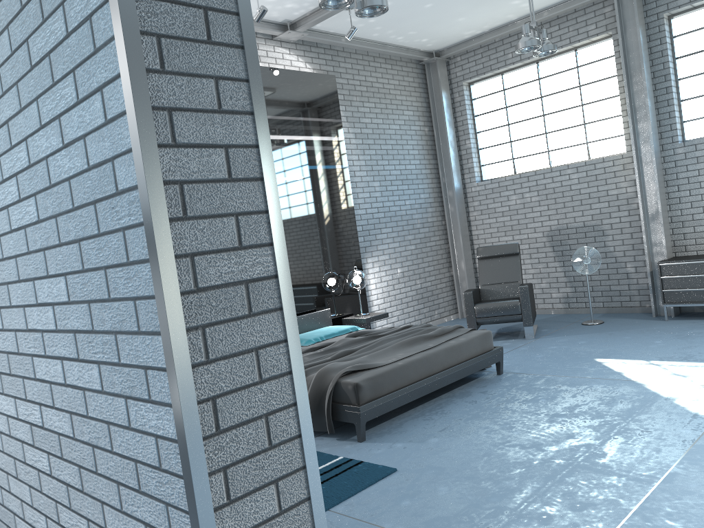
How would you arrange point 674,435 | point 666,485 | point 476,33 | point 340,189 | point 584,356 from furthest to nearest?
point 476,33
point 340,189
point 584,356
point 674,435
point 666,485

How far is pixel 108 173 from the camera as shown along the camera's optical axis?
126cm

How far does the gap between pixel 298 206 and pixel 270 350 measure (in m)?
5.86

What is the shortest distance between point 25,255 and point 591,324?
6834 millimetres

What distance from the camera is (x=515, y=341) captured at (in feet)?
23.1

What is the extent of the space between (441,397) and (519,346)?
6.26ft

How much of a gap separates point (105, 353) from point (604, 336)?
20.4ft

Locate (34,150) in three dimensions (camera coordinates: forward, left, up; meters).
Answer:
(1.53, 0.80, 0.28)

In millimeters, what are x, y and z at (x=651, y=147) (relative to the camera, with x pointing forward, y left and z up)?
(7054, -3464, 1348)

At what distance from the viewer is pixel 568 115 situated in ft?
26.9

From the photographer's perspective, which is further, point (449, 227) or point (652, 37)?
point (449, 227)

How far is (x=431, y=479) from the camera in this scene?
3.50 metres

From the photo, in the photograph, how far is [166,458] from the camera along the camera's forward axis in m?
1.24

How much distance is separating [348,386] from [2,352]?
2.73 meters

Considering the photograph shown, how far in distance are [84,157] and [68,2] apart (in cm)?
32

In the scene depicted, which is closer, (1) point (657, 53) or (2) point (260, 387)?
(2) point (260, 387)

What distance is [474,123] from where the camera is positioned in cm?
917

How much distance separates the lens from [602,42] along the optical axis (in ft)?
25.5

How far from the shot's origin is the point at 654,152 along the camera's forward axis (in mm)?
7040

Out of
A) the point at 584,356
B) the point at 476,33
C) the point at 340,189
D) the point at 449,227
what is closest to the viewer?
the point at 584,356

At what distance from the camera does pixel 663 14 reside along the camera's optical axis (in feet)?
23.2

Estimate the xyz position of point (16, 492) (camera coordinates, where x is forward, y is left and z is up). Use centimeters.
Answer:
(206, 113, -77)

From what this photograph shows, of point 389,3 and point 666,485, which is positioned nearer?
point 666,485
